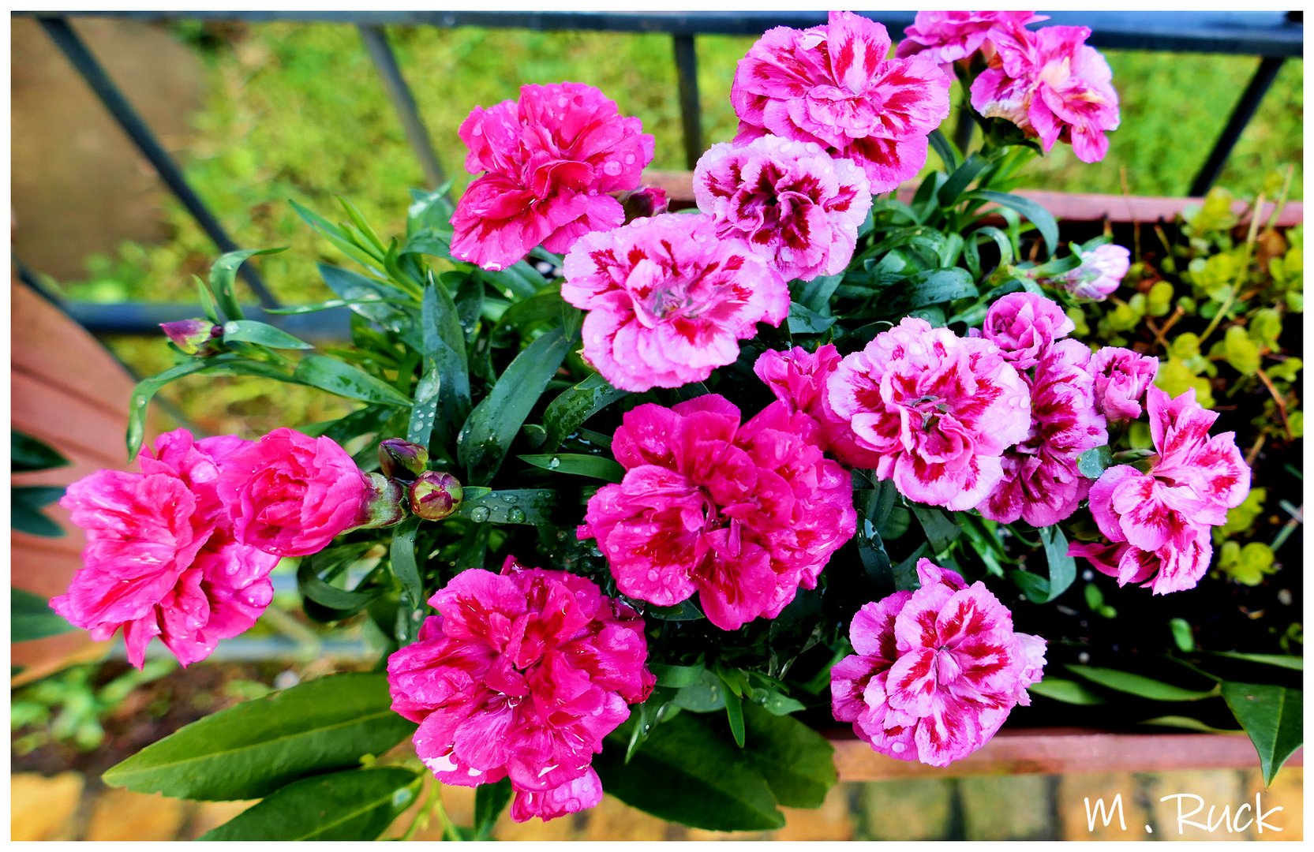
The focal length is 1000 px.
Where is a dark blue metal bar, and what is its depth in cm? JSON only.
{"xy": [1109, 29], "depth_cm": 27.9}
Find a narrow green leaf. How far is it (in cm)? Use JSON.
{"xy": [268, 741], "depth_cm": 24.4}
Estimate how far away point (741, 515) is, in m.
0.174
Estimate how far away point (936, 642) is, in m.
0.192
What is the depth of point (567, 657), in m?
0.187
